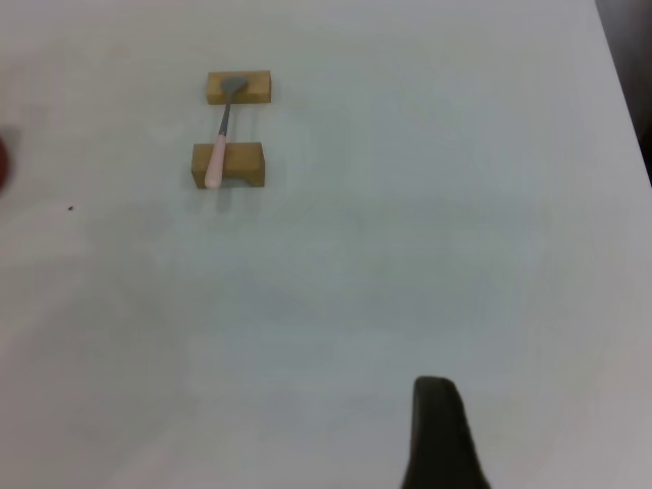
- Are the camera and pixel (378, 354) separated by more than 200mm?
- Yep
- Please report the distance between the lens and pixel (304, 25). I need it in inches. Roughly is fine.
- Approximately 26in
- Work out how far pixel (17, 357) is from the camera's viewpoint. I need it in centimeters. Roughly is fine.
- Approximately 49cm
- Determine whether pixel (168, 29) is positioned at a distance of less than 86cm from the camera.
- Yep
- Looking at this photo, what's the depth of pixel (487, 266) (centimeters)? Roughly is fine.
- Approximately 53cm
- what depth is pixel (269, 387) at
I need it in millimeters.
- Approximately 479mm
